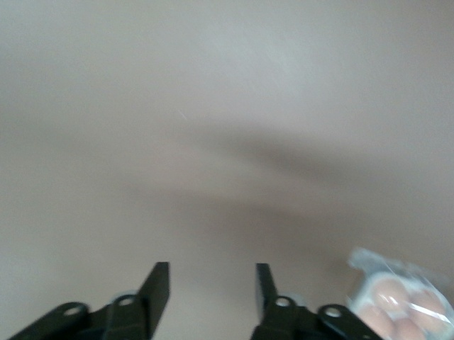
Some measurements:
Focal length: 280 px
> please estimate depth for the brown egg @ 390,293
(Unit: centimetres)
Relative to the camera, the brown egg @ 390,293 sits at a depth of 37 centimetres.
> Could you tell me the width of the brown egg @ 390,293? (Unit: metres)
Side to side, the width of the brown egg @ 390,293 is about 0.04 metres.
